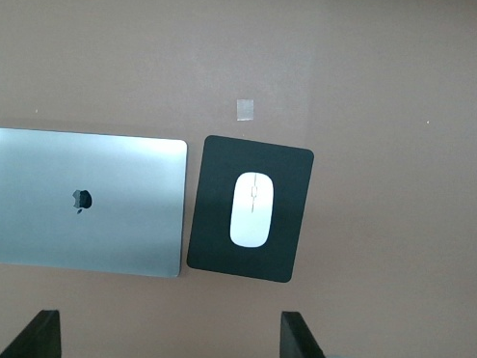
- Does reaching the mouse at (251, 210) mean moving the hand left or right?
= right
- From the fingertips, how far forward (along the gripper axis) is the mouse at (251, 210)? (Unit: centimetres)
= 39.8
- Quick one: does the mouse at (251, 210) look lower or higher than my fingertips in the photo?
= higher
